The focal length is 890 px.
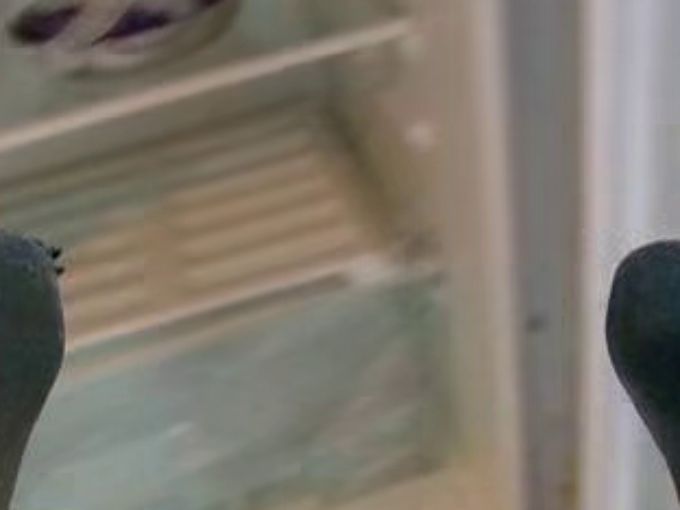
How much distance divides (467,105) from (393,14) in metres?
0.093

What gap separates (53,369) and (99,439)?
56.9 centimetres

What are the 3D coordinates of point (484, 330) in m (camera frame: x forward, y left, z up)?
(0.599, -0.095, -0.049)

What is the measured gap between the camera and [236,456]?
2.292 ft

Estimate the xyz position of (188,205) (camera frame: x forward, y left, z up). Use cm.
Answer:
(71.0, 12.2, 3.9)

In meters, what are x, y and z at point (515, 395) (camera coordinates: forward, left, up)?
(0.576, -0.110, -0.089)

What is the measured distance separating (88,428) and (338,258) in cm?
21.6

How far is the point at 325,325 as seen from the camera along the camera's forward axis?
64.7 cm

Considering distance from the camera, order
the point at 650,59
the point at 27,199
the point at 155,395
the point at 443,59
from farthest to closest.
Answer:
the point at 27,199, the point at 155,395, the point at 443,59, the point at 650,59

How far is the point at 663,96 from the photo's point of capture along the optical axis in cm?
34.3

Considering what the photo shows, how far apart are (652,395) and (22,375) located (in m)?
0.067

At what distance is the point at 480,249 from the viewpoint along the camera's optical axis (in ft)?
1.837

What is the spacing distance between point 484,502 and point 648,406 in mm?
669

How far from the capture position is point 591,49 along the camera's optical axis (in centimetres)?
36.0

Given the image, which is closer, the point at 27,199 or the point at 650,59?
the point at 650,59

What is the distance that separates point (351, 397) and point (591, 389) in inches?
10.34

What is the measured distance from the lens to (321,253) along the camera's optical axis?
63.6 cm

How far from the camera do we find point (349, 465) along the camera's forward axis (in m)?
0.750

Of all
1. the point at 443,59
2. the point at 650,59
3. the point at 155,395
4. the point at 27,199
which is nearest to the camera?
the point at 650,59

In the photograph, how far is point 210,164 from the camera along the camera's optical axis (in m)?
0.762

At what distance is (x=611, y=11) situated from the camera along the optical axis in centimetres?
33.5

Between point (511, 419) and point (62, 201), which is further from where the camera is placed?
point (62, 201)

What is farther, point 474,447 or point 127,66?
point 474,447
